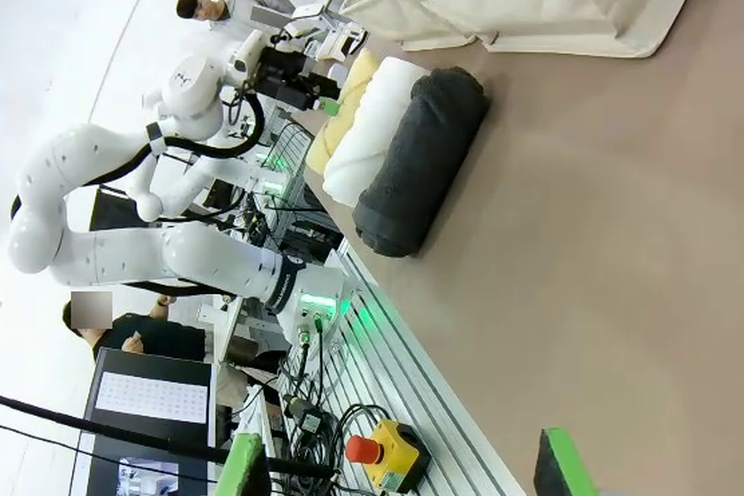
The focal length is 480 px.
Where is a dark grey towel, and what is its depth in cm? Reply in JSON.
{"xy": [398, 207], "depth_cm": 48.3}
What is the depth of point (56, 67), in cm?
323.5
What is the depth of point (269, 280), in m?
0.992
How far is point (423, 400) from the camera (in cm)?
70.4
